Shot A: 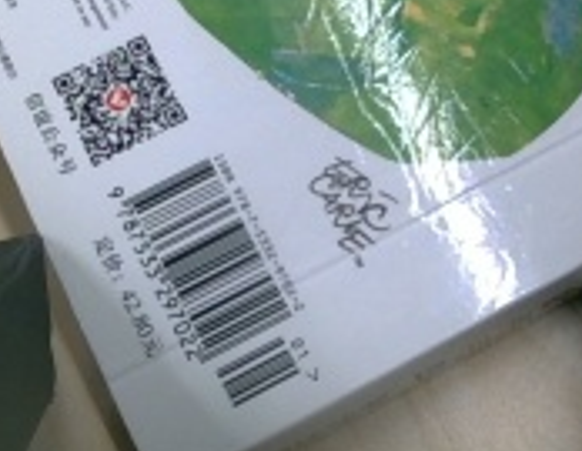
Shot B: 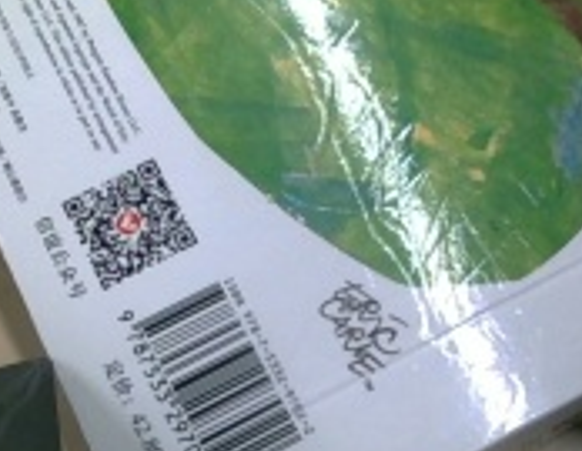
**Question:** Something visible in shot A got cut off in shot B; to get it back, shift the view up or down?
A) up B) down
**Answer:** B

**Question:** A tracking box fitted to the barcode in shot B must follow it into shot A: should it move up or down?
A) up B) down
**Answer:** A

